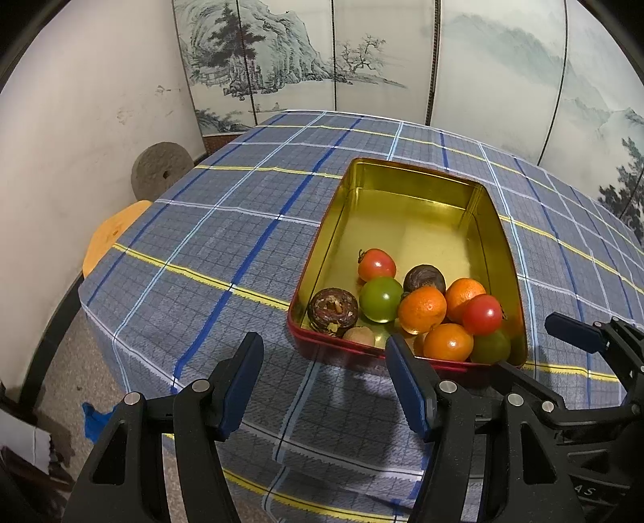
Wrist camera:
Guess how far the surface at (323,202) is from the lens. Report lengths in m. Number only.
0.305
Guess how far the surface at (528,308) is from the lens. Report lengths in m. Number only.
0.195
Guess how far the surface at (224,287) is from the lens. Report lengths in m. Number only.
0.231
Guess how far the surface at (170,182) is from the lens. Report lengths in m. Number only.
1.267
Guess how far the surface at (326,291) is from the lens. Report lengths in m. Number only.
0.193
